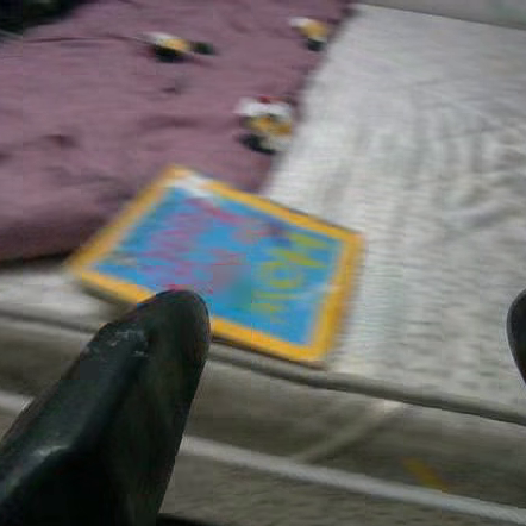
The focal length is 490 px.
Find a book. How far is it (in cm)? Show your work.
Location: (270, 267)
Edges: (113, 219), (344, 307)
Span in the image = sqrt((344 - 113)^2 + (307 - 219)^2) = 247 px
True span ≈ 19.6 cm
Depth = focal length * true span / span in the image = 490 * 19.6 / 247 = 38.9 cm
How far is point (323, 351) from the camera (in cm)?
34.7
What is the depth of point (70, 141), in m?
0.445
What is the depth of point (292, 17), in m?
0.980
